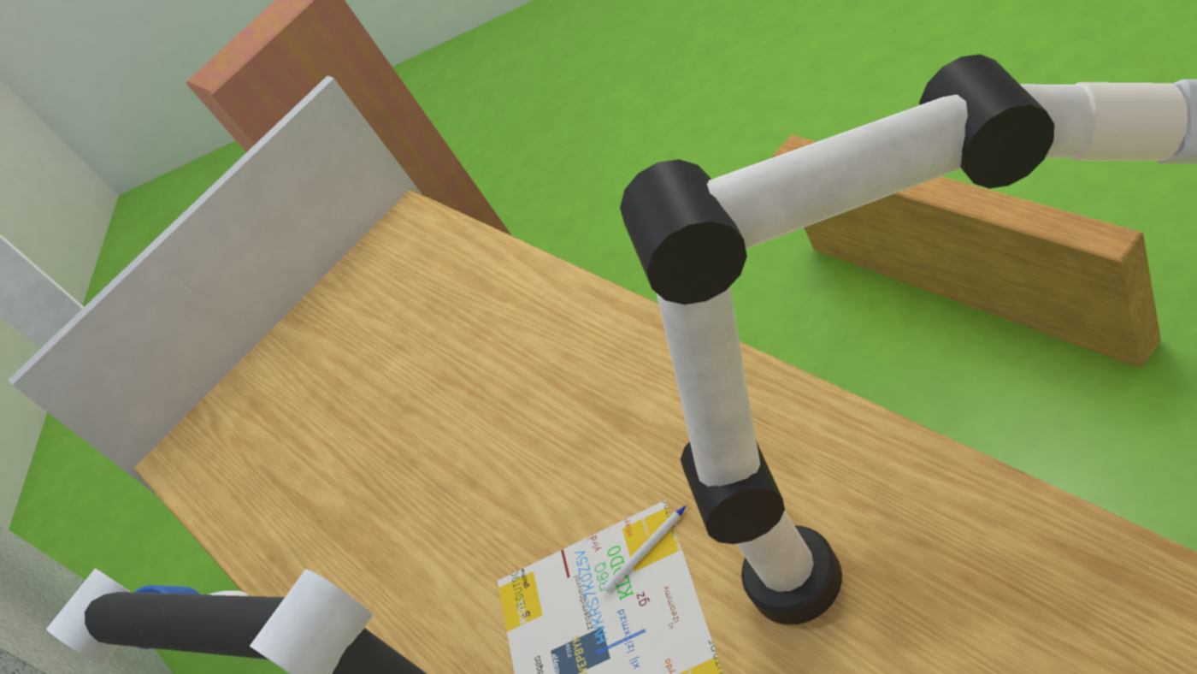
closest to lens, pixel 639,555 or pixel 744,227:
pixel 744,227
depth of the pen @ 644,549:
1.26 metres
deeper of pixel 803,564 and pixel 226,625:
pixel 803,564
sensor-to-pixel 545,440 distance:
1.44 metres
pixel 305,260 camera range:
1.84 metres
